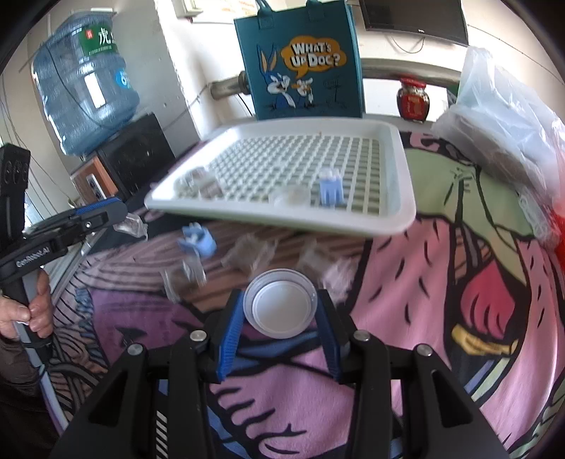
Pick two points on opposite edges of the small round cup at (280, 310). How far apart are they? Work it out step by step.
Actual size ≈ 4.1 cm
Edges: (280, 268), (280, 339)
Size in the image = 339 − 268 = 71 px
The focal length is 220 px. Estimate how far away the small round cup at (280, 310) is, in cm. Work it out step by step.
Distance = focal length × actual size / size in the image = 220 × 4.1 / 71 = 12.7 cm
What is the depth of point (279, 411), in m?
0.10
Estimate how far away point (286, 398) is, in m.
0.11
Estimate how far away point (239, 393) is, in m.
0.11
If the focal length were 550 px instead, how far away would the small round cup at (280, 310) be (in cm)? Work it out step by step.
Distance = focal length × actual size / size in the image = 550 × 4.1 / 71 = 31.8 cm
